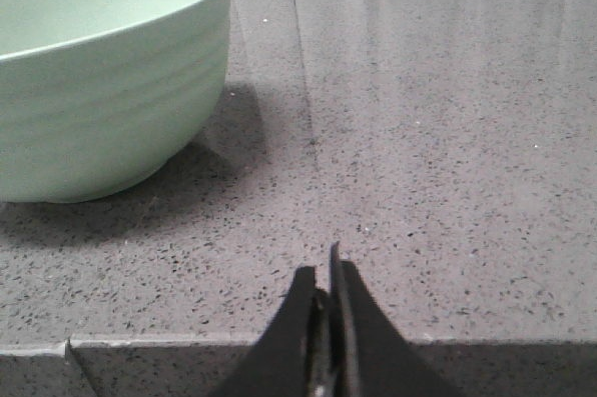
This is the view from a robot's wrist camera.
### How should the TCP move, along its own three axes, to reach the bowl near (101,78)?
That's 9.0 centimeters left, 3.4 centimeters up and 10.1 centimeters forward.

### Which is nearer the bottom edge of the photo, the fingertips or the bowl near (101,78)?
The fingertips are nearer the bottom of the photo than the bowl near (101,78).

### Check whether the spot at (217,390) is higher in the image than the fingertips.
No.

